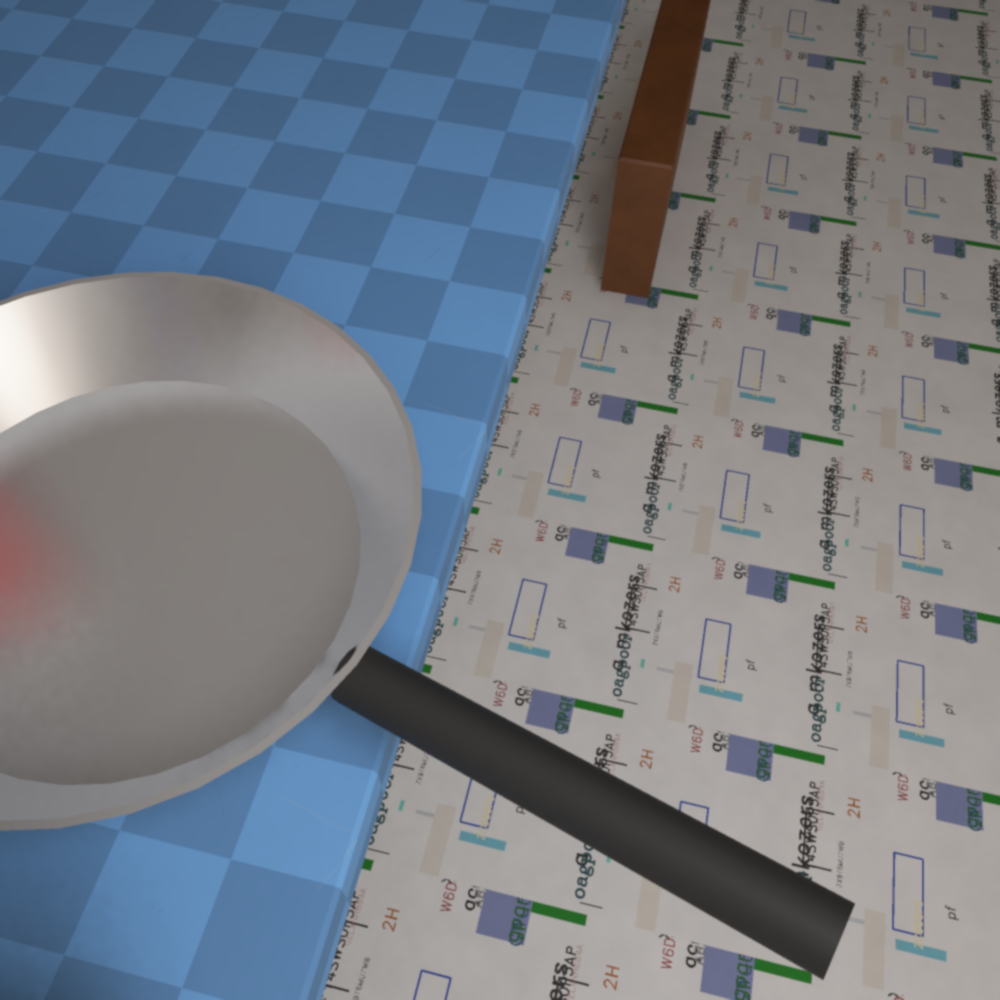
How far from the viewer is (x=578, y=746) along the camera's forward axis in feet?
4.058

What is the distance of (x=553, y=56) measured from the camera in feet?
1.979

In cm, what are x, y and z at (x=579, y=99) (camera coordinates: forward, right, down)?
(58.0, 4.6, -23.4)

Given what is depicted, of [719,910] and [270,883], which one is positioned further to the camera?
[270,883]

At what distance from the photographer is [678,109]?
1521 mm

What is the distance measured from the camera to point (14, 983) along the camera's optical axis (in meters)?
0.318

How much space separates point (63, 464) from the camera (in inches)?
16.75

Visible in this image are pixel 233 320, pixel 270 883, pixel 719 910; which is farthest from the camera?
pixel 233 320

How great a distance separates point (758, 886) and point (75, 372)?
1.152 ft

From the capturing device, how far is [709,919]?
1.127 meters

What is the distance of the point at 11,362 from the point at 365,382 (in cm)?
15.8

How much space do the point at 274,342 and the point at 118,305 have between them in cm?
7.1

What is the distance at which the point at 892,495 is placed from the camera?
4.770 ft

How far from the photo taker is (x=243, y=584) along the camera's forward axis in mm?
394

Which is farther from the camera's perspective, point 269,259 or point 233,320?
point 269,259

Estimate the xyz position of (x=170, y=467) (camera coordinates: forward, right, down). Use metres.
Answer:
(0.425, -0.141, -0.014)

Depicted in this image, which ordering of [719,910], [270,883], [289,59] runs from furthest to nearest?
1. [289,59]
2. [270,883]
3. [719,910]

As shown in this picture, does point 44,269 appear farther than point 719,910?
Yes

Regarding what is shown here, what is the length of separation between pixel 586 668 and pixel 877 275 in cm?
90.8

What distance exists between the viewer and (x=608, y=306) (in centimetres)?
165.8

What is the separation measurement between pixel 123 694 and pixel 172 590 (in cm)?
4.5

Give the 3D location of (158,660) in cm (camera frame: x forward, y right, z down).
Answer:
(37.6, -12.9, 6.1)

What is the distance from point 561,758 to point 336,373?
0.197m
